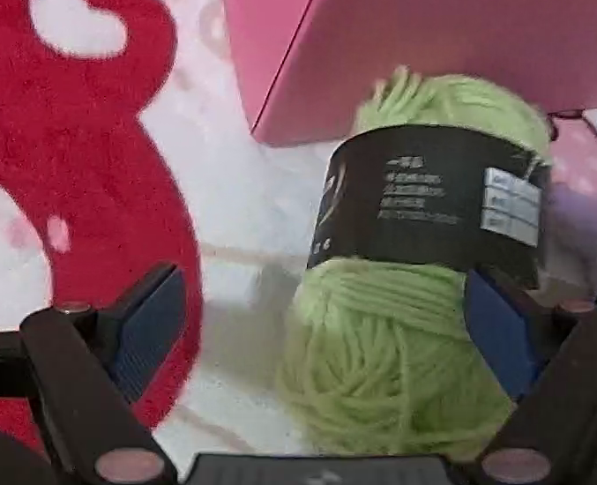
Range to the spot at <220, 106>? Looks like 0.245 m.
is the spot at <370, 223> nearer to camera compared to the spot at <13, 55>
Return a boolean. true
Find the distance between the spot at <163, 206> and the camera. It's roughly 0.226 m from the lens.
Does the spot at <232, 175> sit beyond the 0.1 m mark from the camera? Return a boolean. true
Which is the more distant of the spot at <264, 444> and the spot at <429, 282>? The spot at <264, 444>, it's more distant.
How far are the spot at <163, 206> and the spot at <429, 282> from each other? Straight line: 0.101 m.
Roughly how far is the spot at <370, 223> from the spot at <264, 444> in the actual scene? That's roughly 0.082 m.
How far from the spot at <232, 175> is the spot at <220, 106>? Straight line: 0.029 m.
